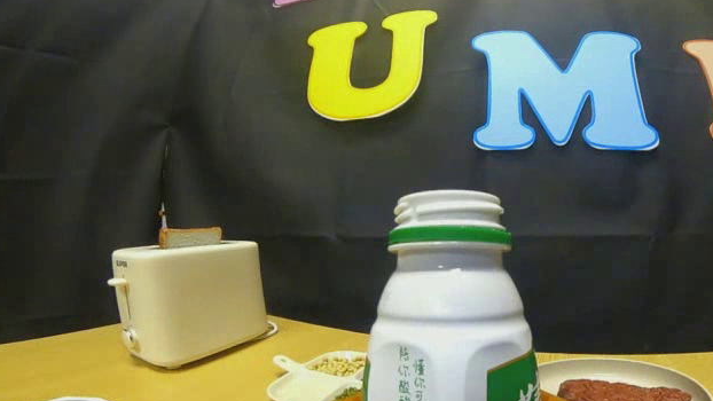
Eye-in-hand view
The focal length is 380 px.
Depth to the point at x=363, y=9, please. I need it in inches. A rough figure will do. 33 in or so.
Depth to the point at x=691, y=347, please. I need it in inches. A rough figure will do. 16 in or so.
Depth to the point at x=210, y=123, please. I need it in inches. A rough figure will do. 41 in or so.
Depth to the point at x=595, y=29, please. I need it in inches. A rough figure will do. 22 in or so.
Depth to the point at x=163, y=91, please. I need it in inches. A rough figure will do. 42 in or so.
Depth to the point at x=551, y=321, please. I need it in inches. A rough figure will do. 21 in or so.
